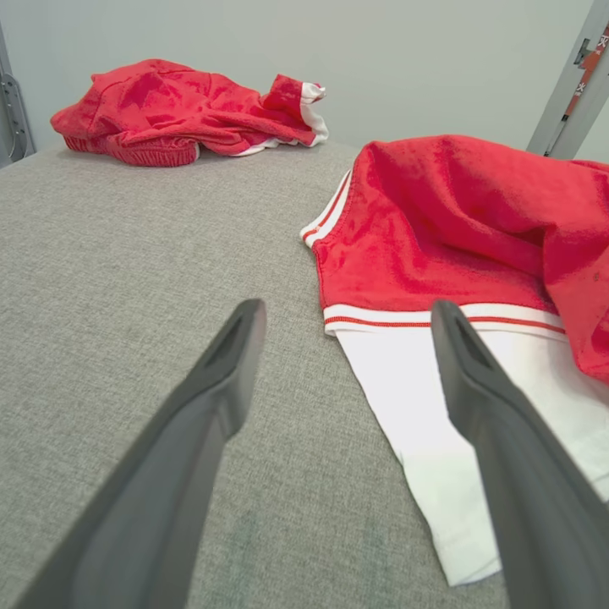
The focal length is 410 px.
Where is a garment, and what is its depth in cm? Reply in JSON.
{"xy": [156, 108], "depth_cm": 36.0}
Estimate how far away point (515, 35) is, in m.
0.590
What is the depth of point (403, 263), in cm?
25.8
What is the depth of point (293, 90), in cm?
36.7
